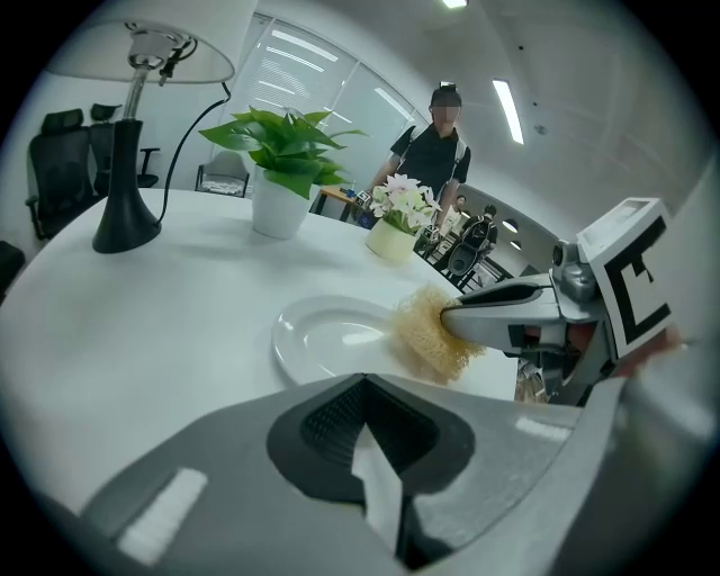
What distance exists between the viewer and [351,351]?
14.3cm

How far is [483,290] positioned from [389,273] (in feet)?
0.66

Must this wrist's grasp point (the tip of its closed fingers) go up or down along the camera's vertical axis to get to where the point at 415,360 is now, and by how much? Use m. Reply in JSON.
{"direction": "down", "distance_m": 0.022}

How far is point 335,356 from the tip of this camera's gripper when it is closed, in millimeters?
36

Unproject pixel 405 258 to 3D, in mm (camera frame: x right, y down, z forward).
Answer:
(115, -80, 432)

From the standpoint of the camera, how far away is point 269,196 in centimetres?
19.8

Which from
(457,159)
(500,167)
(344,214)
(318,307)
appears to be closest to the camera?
(318,307)

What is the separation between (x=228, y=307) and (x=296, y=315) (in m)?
0.06

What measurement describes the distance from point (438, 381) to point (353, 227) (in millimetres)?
464

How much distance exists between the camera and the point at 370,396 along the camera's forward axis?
0.308 feet

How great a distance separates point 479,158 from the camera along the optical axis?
97.76 inches

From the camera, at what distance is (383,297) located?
0.25 metres

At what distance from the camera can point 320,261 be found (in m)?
0.25

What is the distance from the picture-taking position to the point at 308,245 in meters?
0.28

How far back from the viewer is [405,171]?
0.88m

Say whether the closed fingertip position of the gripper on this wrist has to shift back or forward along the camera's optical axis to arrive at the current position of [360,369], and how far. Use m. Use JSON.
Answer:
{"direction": "forward", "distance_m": 0.021}

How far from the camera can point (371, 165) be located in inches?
81.83

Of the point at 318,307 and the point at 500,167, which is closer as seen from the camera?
the point at 318,307

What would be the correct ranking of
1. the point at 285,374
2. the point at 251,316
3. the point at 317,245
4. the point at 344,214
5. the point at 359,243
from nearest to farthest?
the point at 285,374
the point at 251,316
the point at 317,245
the point at 359,243
the point at 344,214

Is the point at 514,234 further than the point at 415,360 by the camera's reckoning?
Yes

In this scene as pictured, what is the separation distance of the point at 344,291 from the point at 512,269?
4.00m

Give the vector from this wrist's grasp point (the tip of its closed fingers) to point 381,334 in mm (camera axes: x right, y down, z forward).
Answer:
(14, -4, 67)

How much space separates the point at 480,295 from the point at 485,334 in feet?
0.16

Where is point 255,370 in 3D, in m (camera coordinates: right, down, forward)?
(-0.071, 0.055, 0.097)

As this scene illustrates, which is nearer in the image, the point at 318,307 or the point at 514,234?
the point at 318,307

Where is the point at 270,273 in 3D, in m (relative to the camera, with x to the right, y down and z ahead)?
(-0.103, -0.017, 0.179)

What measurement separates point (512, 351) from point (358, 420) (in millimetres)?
120
